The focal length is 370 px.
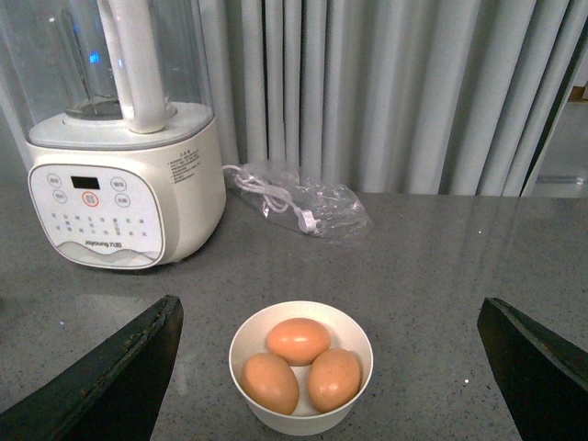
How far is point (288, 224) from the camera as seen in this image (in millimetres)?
566

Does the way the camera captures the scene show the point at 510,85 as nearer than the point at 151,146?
No

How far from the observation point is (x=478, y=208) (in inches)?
24.73

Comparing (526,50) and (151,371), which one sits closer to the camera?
(151,371)

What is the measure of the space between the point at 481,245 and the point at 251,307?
1.135ft

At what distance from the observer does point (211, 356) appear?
1.167ft

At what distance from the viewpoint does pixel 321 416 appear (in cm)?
26.0

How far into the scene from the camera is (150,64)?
0.349 meters

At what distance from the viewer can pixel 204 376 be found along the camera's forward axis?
336 millimetres

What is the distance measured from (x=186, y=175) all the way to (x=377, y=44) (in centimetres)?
36.7

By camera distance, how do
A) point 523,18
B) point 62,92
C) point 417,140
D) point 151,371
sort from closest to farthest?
point 151,371, point 62,92, point 523,18, point 417,140

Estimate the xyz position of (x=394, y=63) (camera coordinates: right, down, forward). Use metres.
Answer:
(0.153, -0.247, 0.557)

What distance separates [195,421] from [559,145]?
0.720m

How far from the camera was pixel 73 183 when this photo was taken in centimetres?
38.0

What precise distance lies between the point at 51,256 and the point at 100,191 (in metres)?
0.184

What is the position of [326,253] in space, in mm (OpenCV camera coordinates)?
(44, 38, 506)

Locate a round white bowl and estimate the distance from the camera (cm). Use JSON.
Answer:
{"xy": [354, 335], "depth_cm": 32.4}

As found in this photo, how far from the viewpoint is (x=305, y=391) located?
0.309 meters
